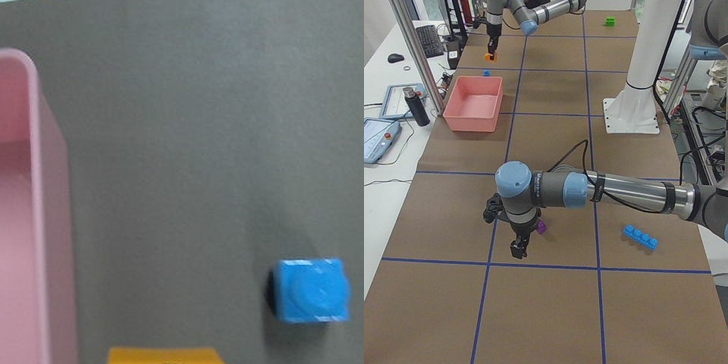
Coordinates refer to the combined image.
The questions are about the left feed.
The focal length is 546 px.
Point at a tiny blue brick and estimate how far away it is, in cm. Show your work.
Position in the image: (311, 290)
Endpoints: (276, 292), (349, 289)
Size in pixels = sqrt((349 - 276)^2 + (292 - 289)^2) = 73 px
Physical size: about 3.7 cm
Depth = focal length * physical size / size in pixels = 546 * 3.7 / 73 = 27.7 cm
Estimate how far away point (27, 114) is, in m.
0.322
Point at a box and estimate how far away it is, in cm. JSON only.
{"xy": [38, 228], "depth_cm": 24.2}
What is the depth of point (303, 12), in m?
0.351
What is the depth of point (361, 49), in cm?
34.2
